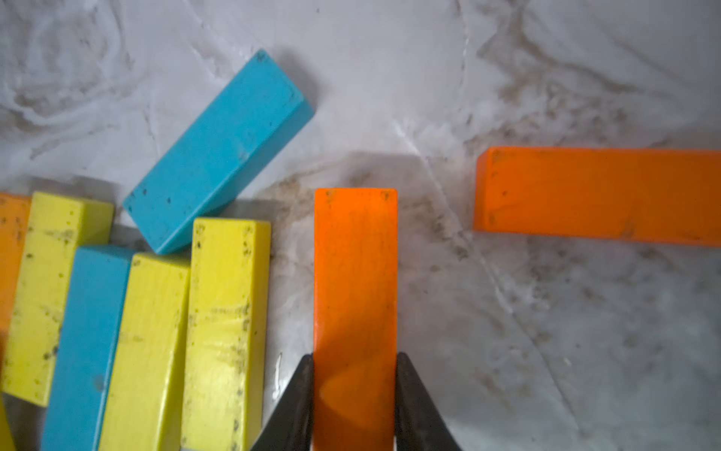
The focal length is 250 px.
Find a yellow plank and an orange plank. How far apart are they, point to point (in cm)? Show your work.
Yellow plank: pixel (230, 312), depth ≈ 10.5 cm
Orange plank: pixel (355, 273), depth ≈ 8.5 cm
Offset across the image ≈ 5.6 cm
Depth offset = 10.5 − 8.5 = 2.0 cm
Straight-line distance = √(offset across the image² + depth offset²) = √(5.6² + 2.0²) = 5.9 cm
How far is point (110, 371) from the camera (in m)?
0.112
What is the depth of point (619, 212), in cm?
8.5
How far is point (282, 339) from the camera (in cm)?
11.6
